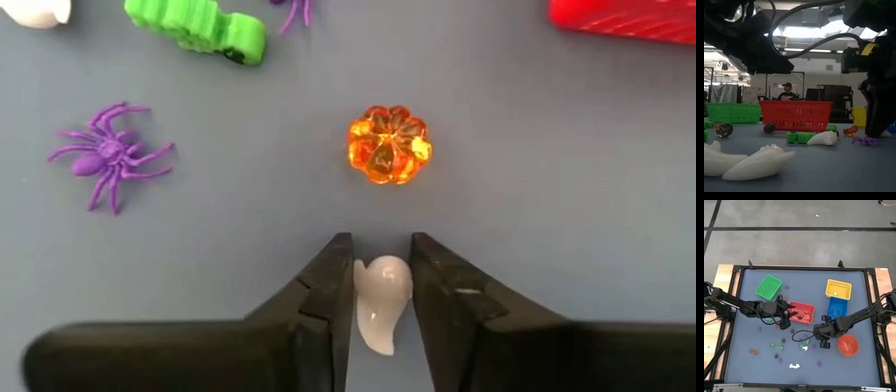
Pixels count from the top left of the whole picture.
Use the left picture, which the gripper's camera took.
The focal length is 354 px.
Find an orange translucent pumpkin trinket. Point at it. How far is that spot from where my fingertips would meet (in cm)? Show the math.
Where the fingertips would meet: at (380, 254), depth ≈ 10.9 cm
Orange translucent pumpkin trinket: at (388, 143), depth ≈ 9.6 cm
Forward = object depth − fingertip depth = 9.6 − 10.9 = -1.3 cm
Right of the fingertips ≈ 0.1 cm
Down from the fingertips ≈ -3.2 cm
Straight-line distance = √(forward² + right² + down²) = √((-1.3)² + 0.1² + (-3.2)²) = 3.5 cm
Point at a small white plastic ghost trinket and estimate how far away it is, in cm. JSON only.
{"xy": [379, 299], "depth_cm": 9.8}
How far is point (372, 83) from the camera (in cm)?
10.7
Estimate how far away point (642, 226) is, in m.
0.113
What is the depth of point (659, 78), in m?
0.111
